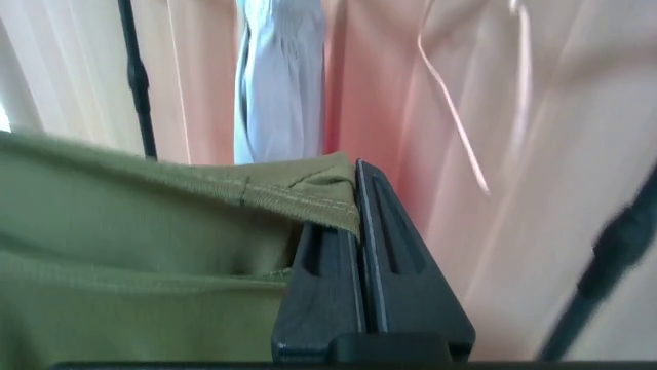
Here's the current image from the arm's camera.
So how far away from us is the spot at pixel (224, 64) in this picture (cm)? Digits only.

60.8

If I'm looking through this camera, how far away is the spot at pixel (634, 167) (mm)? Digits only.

380

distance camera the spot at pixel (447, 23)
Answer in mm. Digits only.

392

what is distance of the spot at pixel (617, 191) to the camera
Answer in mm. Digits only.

399

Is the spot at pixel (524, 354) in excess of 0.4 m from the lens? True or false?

True

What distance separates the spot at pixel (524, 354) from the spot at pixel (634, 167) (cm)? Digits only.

38.6

